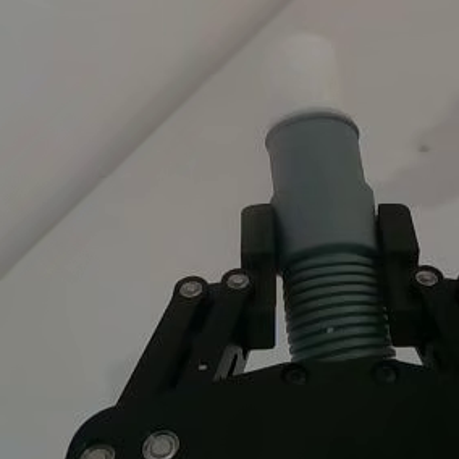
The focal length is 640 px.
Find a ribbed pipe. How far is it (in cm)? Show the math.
Position in the image: (319, 191)
Endpoints: (279, 242), (375, 231)
Span in pixels = √((375 − 279)² + (242 − 231)²) = 97 px
True span ≈ 2.4 cm
Depth = focal length × true span / span in pixels = 640 × 2.4 / 97 = 15.8 cm
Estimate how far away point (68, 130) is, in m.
0.37
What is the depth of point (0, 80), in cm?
32.8
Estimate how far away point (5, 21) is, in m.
0.32
